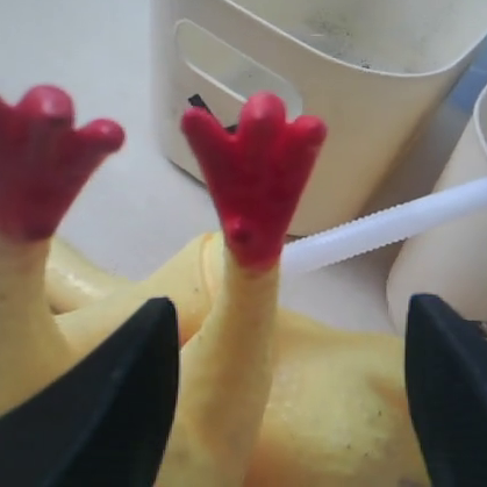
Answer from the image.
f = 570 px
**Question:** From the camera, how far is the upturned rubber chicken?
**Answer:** Approx. 20.9 cm.

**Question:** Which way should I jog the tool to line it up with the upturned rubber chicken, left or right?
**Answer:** Right.

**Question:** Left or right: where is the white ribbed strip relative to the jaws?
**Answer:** Right.

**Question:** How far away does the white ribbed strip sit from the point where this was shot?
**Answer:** Approx. 20.9 cm.

